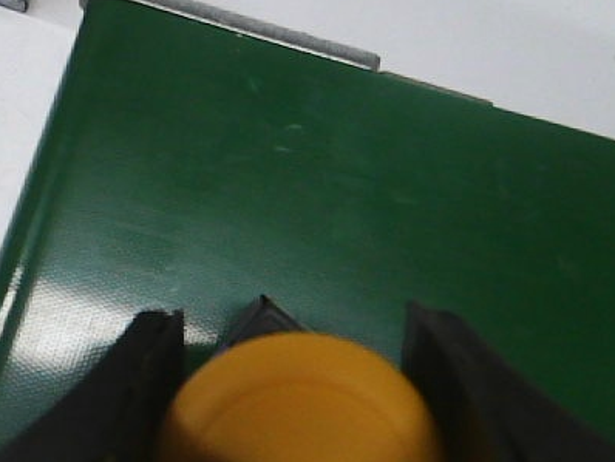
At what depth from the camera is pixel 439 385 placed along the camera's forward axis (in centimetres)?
11.1

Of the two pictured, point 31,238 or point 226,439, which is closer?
point 226,439

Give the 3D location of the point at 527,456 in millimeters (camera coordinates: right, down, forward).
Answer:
(23, 23, 81)

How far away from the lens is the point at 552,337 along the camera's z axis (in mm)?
197

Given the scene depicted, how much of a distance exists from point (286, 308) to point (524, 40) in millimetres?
164

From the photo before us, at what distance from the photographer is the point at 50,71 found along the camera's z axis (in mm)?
259

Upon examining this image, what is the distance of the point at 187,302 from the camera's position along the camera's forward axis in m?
0.185

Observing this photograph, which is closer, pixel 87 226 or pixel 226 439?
pixel 226 439

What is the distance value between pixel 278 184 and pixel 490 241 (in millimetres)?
57

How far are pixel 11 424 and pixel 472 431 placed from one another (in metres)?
0.118

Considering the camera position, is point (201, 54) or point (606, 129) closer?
point (201, 54)

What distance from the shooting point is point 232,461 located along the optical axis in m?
0.102

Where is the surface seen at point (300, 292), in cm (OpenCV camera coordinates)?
(-0.2, 1.5, 19.0)

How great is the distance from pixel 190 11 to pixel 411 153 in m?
0.069

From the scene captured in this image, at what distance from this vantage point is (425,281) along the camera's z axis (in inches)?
7.68

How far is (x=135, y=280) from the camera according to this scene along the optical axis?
0.184 m

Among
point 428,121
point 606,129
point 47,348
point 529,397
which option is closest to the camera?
point 529,397

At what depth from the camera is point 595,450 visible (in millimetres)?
83

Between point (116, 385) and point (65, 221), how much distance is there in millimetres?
96

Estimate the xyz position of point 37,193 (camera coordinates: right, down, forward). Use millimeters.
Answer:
(-66, -9, 185)

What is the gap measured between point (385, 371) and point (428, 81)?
0.190 meters

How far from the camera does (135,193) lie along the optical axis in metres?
0.188

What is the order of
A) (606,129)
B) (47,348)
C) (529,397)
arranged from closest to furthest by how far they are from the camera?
1. (529,397)
2. (47,348)
3. (606,129)
